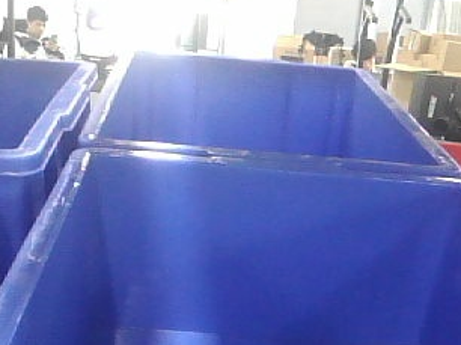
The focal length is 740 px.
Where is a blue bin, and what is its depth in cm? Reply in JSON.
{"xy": [330, 118], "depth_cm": 102.9}
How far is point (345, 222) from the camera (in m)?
0.649
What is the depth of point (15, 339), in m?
0.370
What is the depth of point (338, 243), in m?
0.657
